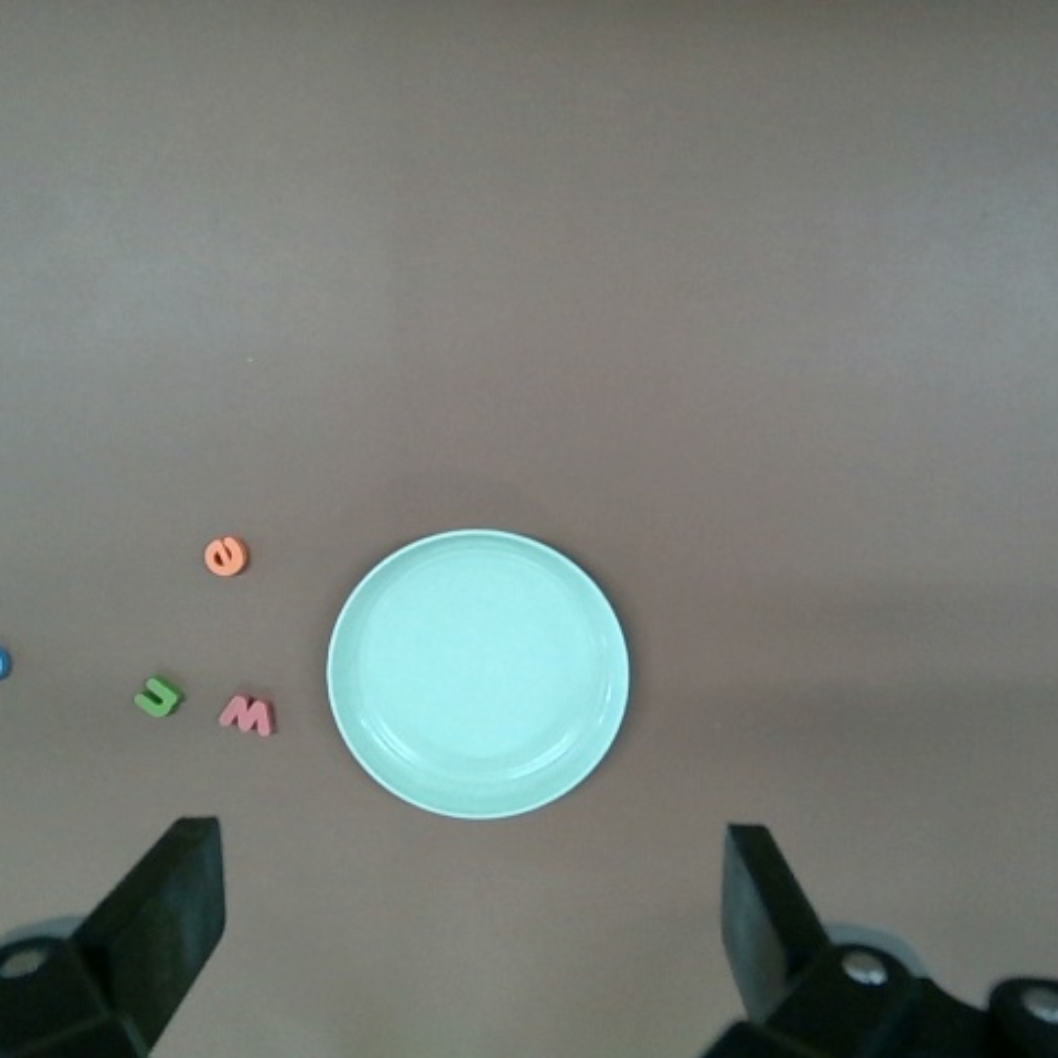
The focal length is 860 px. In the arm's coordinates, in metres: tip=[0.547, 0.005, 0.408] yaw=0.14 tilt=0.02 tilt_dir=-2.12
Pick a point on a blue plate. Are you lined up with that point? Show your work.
Blue plate: at (479, 655)
Going straight down, the gripper lands at: (521, 546)
Offset right in the image ~ -0.030 m
Offset up in the image ~ -0.079 m
Image right, in the arm's axes = (cos(yaw), sin(yaw)) = (cos(0.14), sin(0.14)) = (0.990, 0.140)
Image up, in the arm's axes = (-sin(yaw), cos(yaw)) = (-0.140, 0.990)
Move = offset right * image right + offset up * image up = -0.030 * (0.990, 0.140) + (-0.079) * (-0.140, 0.990) = (-0.019, -0.082) m
New position = tip + move = (0.547, 0.005) + (-0.019, -0.082) = (0.528, -0.077) m
Length of the move = sqrt((-0.019)**2 + (-0.082)**2) = 0.084 m
Lined up (within 0.02 m)? 0.084 >= 0.02, so no
